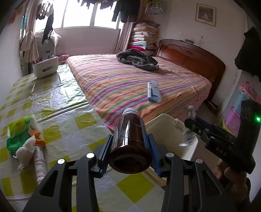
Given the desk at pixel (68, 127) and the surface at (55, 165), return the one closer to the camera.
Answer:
the surface at (55, 165)
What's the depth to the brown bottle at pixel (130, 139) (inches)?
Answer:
3.5 inches
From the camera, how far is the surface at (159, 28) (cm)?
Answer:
205.5 centimetres
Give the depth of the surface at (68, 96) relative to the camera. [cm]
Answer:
35.7 centimetres
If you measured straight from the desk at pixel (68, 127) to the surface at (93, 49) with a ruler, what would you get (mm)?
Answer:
2632 millimetres
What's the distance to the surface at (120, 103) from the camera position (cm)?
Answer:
36.5 centimetres
